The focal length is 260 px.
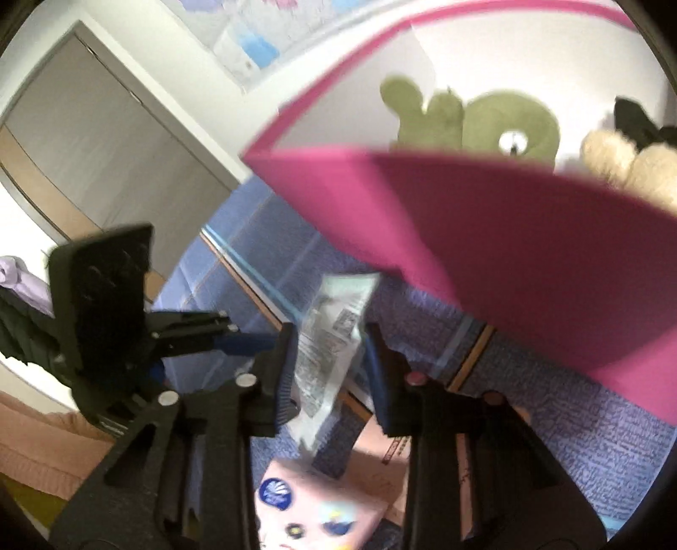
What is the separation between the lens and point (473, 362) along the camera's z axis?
0.351 ft

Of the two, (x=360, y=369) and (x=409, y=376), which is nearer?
(x=409, y=376)

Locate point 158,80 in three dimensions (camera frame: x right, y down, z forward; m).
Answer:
(-0.851, -0.926, 0.832)

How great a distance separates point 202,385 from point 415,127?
0.278 metres

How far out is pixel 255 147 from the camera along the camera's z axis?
15.5 cm

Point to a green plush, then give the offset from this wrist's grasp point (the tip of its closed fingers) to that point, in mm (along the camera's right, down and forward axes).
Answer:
[474, 123], offset (78, -114, -19)

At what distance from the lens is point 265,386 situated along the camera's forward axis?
0.084 metres

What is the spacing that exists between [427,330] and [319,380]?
7.2 centimetres

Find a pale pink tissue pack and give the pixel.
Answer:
(322,508)

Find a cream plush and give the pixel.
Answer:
(626, 161)

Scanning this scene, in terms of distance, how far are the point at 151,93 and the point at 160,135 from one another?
257 mm

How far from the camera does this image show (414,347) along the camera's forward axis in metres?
0.130

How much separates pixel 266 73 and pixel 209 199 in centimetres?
100.9

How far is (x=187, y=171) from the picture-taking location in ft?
3.845

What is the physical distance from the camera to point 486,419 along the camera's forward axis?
62 millimetres

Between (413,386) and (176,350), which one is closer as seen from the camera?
(413,386)

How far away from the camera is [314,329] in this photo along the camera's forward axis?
17.1 cm

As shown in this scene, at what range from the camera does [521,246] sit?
5.4cm

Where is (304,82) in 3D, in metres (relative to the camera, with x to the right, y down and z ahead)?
(-0.049, -0.356, 0.412)

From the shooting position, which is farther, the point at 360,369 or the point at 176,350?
the point at 176,350
